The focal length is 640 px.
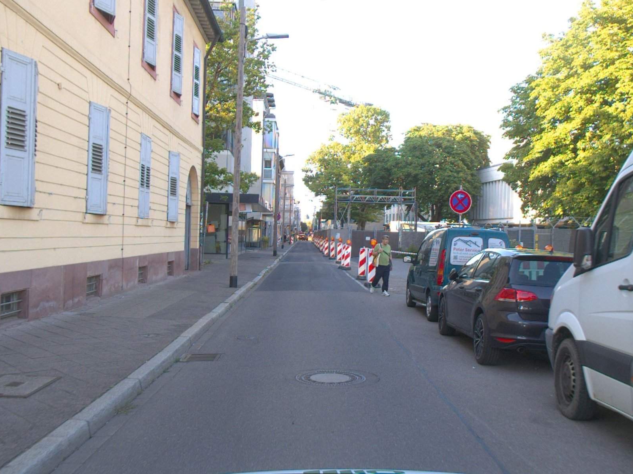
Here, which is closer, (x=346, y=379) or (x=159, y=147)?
(x=346, y=379)

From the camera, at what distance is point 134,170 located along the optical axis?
15.3 meters

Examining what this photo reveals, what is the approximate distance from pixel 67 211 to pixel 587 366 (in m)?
8.82

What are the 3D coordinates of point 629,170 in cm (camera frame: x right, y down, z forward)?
(248, -51, 505)

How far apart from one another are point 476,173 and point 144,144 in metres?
63.4

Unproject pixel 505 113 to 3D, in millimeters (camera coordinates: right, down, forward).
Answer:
(13167, -8205, 44361)

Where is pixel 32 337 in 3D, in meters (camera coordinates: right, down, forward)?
(-3.67, 1.24, 8.28)

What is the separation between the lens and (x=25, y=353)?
7.41 m

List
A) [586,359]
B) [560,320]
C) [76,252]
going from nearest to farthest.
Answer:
[586,359]
[560,320]
[76,252]

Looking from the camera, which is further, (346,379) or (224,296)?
(224,296)

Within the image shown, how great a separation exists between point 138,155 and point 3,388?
10481 mm

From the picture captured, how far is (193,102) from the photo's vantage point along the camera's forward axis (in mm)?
22882

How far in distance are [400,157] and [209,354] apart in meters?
66.2

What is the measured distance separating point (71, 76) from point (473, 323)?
7.84m

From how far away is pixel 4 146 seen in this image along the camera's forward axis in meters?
8.68

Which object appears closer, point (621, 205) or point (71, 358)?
point (621, 205)

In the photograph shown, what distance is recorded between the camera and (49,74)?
33.5ft

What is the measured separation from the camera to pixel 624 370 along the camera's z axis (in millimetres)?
4832

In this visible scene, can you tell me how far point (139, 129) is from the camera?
1566 cm

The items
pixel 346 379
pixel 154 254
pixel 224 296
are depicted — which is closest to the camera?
pixel 346 379

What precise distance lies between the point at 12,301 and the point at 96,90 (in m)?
4.64

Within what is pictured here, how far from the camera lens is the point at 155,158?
57.1 ft

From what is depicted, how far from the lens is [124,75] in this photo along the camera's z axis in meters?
14.3
